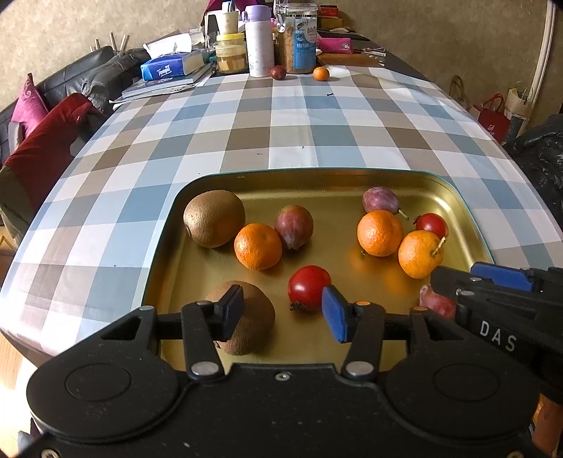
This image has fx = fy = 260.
(1) Is the distance from the camera to point column 380, row 160 greater than the distance to point column 224, row 119? (Y/N)
Solution: N
(2) farther from camera: point column 321, row 137 than point column 158, row 202? (Y/N)
Solution: Y
(3) Quick sanity check: point column 460, row 239 more than 55 centimeters out from the camera? (Y/N)
Solution: N
(4) I'd like to know the distance between point column 224, row 119 and point column 195, row 283. Report lengths in centimeters. No need to be exact.
Solution: 31
(5) Tell which is farther away: point column 195, row 283 or point column 386, row 157.
Solution: point column 386, row 157
